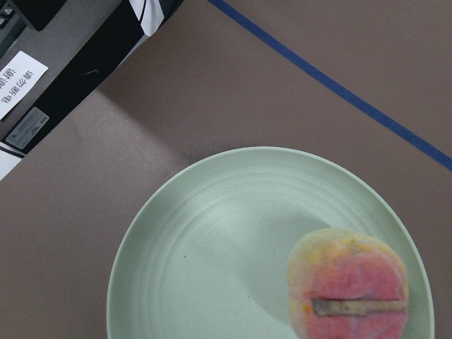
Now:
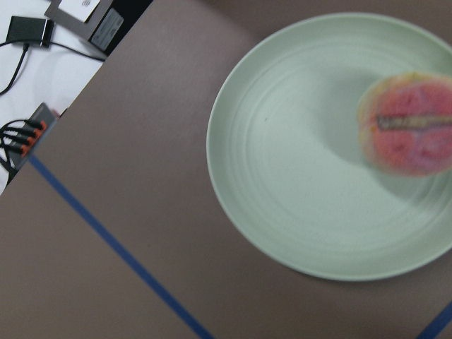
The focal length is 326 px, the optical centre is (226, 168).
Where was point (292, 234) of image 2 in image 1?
out of view
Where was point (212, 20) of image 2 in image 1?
[136, 137]
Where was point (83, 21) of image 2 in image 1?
[0, 118]
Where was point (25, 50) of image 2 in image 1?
out of view
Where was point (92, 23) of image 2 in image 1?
[10, 121]
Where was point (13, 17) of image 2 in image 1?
out of view
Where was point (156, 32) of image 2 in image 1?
[73, 144]
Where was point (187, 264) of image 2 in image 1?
out of view
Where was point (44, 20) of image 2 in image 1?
out of view
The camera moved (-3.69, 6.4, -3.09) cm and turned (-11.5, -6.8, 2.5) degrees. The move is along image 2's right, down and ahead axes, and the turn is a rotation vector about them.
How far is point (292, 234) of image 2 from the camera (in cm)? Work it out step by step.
In image 1: out of view, so can't triangulate
Estimated depth ≈ 28.4 cm
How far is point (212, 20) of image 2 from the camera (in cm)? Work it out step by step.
In image 1: (136, 137)
Lens distortion: small
With the camera's turn undone = (136, 137) rotated by (11.5, 6.8, -2.5) degrees = (171, 74)
Parallax in y = 74 − 20 = 54 px
Pixels from centre = 74 − 168 = -94 px
Depth = (focal length × move down − pixels from centre × move ahead) ÷ parallax = (326 × 6.4 − (-94) × (-3.09)) ÷ 54 = (2086.4 − 290.46) ÷ 54 = 1795.94 ÷ 54 = 33.3 cm
